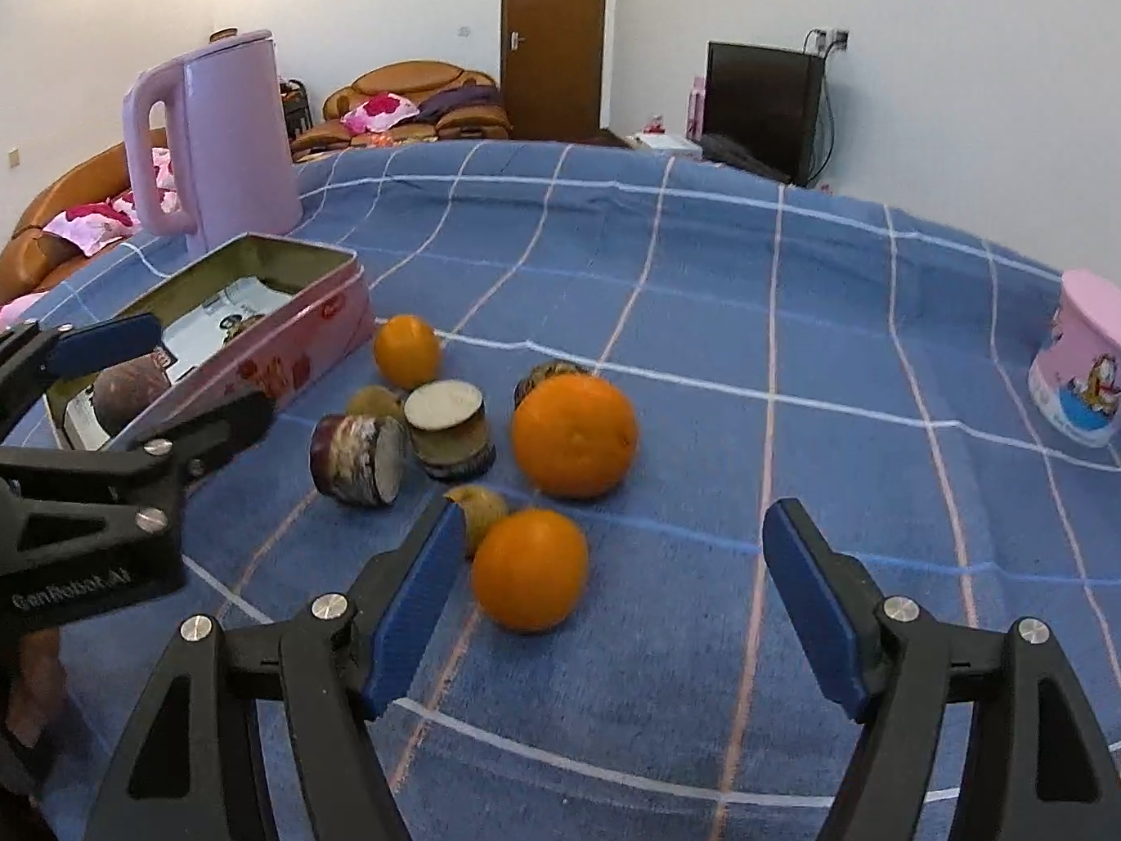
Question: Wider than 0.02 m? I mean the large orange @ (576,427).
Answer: yes

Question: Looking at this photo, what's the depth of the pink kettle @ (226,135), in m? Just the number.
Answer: 0.317

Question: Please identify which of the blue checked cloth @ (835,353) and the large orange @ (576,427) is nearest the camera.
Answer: large orange

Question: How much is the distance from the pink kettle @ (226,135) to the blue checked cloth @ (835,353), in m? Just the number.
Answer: 0.523

